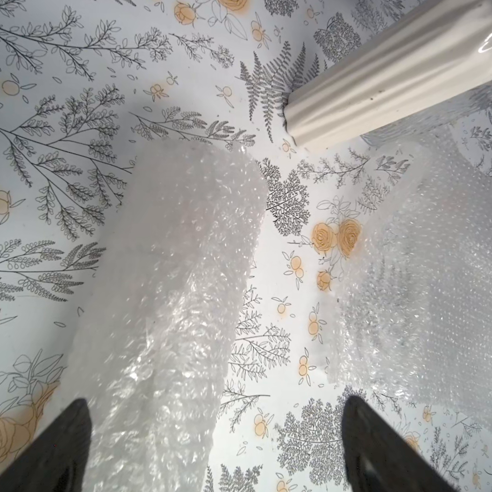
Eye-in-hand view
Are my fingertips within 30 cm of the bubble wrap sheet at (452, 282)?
No

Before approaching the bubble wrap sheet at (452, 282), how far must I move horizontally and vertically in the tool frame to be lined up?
31.6 cm right, then 15.3 cm down

